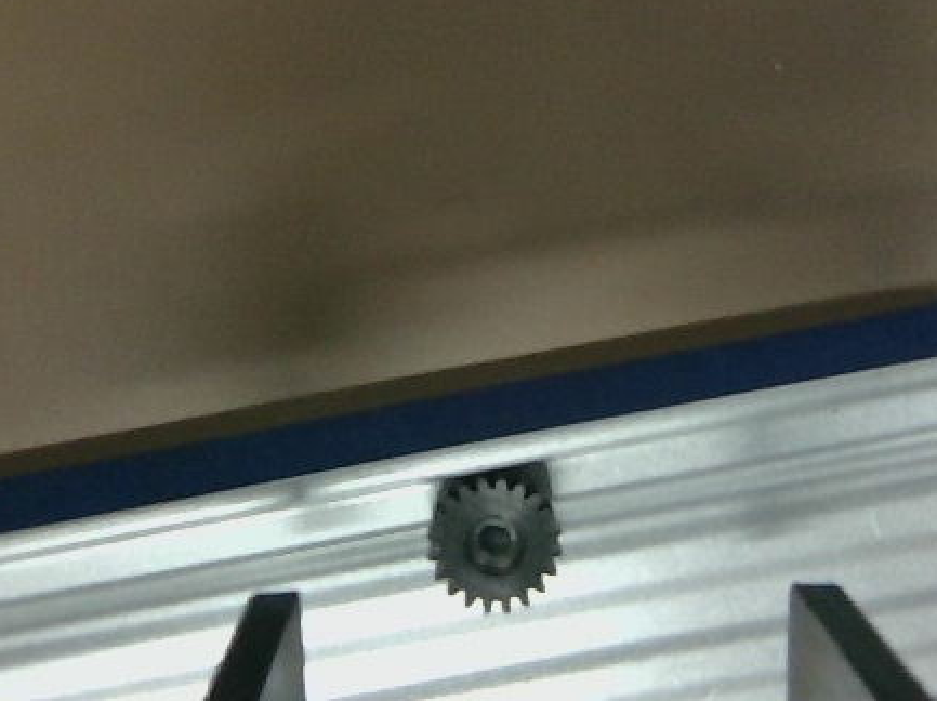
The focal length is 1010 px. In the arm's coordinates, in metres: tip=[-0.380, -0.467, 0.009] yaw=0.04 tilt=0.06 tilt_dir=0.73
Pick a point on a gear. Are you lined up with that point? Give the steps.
Gear: pixel (494, 528)
Where the gripper would land: (532, 596)
Gap right in the picture ≈ -0.007 m
Gap up in the picture ≈ 0.016 m
Picture right, in the arm's axes = (cos(yaw), sin(yaw)) = (cos(0.04), sin(0.04)) = (0.999, 0.040)
Picture up, in the arm's axes = (-sin(yaw), cos(yaw)) = (-0.040, 0.999)
Move = gap right * picture right + gap up * picture up = -0.007 * (0.999, 0.040) + 0.016 * (-0.040, 0.999) = (-0.008, 0.016) m
New position = tip + move = (-0.380, -0.467) + (-0.008, 0.016) = (-0.388, -0.451) m
Distance to move = sqrt((-0.008)^2 + 0.016^2) = 0.018 m
Lined up (within 0.02 m)? 0.018 < 0.02, so yes
